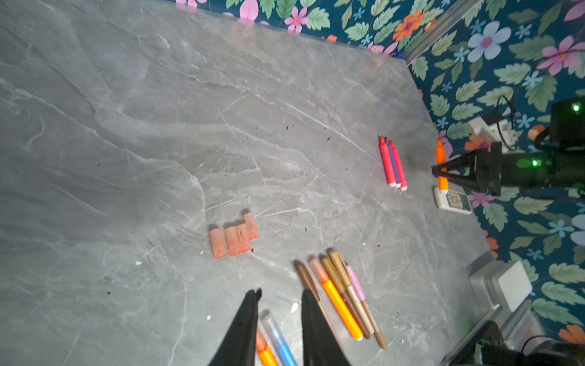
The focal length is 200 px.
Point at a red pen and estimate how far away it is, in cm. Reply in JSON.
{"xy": [384, 150], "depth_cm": 48.9}
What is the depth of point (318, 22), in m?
0.51
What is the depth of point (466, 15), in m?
0.60
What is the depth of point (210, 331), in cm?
24.9
